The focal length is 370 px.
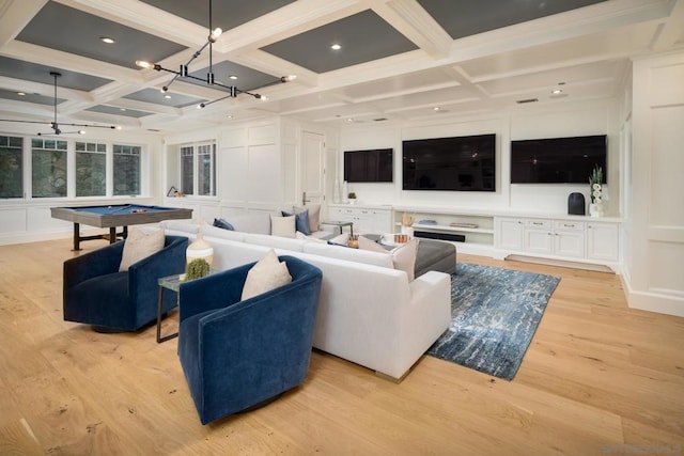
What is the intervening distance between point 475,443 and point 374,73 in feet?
13.4

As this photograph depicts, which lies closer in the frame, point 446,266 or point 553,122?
point 446,266

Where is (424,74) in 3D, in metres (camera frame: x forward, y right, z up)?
(4.36, 0.99, 1.83)

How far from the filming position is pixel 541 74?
4.32 m

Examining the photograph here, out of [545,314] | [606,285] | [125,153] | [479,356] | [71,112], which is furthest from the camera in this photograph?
[125,153]

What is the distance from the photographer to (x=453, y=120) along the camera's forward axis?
6793mm

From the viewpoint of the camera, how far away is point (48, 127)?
7.95m

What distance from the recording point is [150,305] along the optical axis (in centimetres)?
306

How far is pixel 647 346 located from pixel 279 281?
2.93 meters

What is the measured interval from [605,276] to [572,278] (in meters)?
0.53

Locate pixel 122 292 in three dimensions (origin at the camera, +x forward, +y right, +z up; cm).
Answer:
(295, -177, -52)

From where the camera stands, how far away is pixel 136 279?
2904mm

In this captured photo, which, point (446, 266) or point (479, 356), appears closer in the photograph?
point (479, 356)

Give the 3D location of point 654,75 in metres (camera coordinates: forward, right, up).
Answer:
(3.56, 3.04, 1.48)

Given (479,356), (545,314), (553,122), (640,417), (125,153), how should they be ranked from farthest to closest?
(125,153) > (553,122) > (545,314) > (479,356) > (640,417)

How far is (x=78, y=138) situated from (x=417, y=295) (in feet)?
30.2

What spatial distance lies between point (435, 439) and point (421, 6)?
321 cm

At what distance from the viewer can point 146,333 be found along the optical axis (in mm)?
3080

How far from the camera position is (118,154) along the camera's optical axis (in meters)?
9.30

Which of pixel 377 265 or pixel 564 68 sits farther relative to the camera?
pixel 564 68

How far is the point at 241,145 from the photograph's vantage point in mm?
7785

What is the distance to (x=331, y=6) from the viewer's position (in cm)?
294

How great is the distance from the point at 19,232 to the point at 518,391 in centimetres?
953
